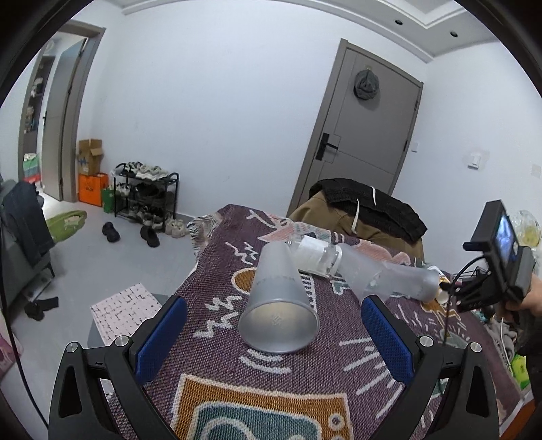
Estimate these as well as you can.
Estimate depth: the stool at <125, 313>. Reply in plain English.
The distance from the camera to the stool at <125, 313> is 47.8 cm.

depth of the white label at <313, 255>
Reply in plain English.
Looking through the camera, the white label at <313, 255> is about 36.8 cm away.

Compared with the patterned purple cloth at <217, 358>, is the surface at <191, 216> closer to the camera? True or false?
false

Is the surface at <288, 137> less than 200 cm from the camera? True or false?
true

